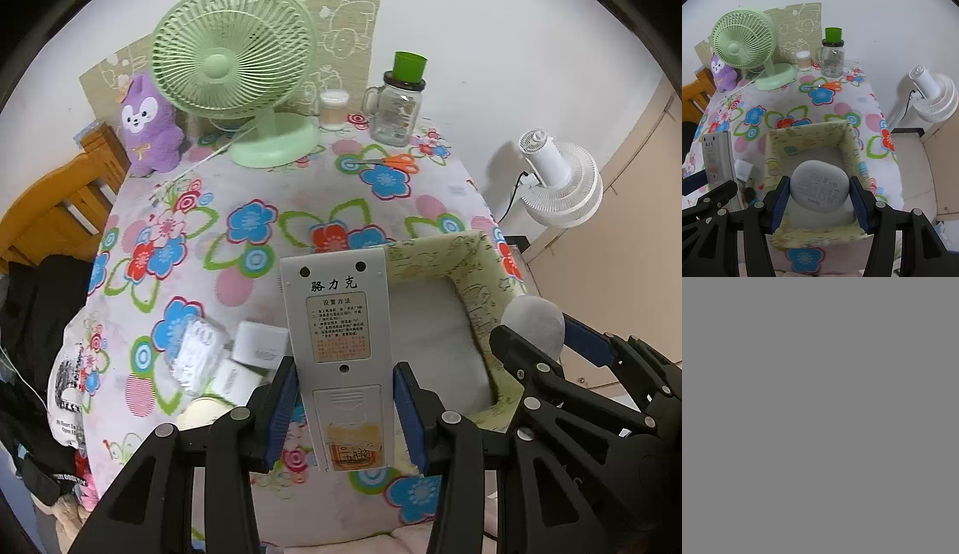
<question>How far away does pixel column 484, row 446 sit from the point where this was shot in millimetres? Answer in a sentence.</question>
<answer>The camera is separated from pixel column 484, row 446 by 64 mm.</answer>
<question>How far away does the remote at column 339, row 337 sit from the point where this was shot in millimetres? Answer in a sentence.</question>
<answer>The camera is separated from the remote at column 339, row 337 by 110 mm.</answer>
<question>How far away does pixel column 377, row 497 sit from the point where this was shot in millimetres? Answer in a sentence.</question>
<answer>The camera is separated from pixel column 377, row 497 by 227 mm.</answer>
